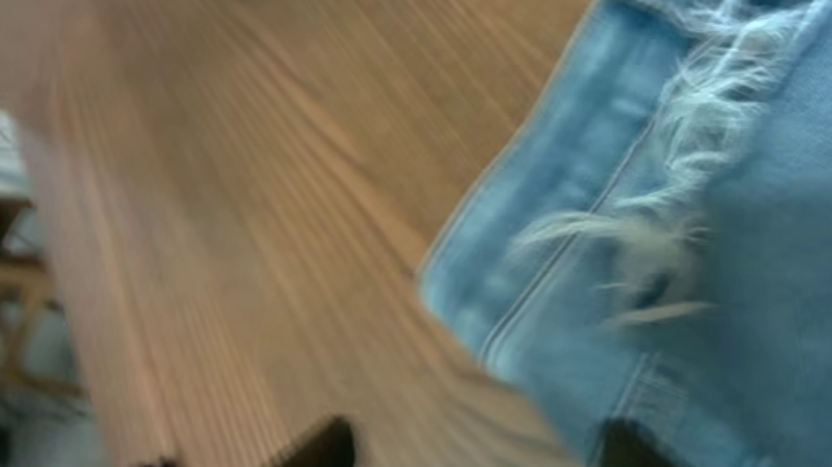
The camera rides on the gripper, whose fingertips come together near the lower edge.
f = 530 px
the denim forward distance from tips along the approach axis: 3 centimetres
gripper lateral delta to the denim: right 8 centimetres
